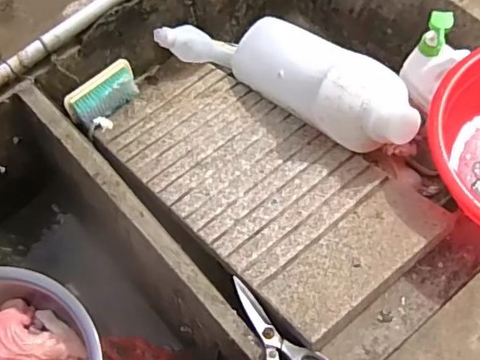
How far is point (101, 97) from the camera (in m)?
0.865
